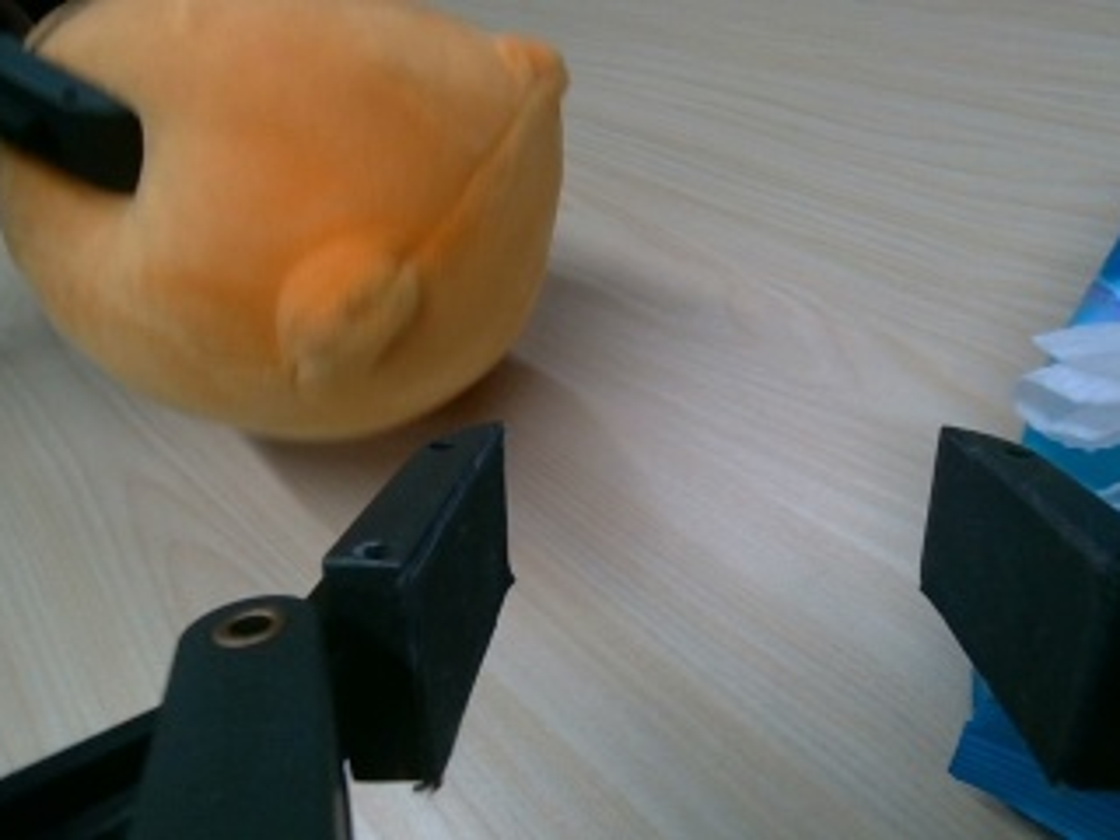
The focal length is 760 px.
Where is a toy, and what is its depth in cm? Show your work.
Location: (288, 211)
Edge pixels: (1, 220), (554, 220)
Apparent size = 554 − 1 = 553 px
True size ≈ 13.4 cm
Distance = focal length × true size / apparent size = 760 × 13.4 / 553 = 18.4 cm
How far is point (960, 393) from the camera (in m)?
0.21
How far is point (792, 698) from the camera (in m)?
0.16
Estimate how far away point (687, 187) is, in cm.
31.3
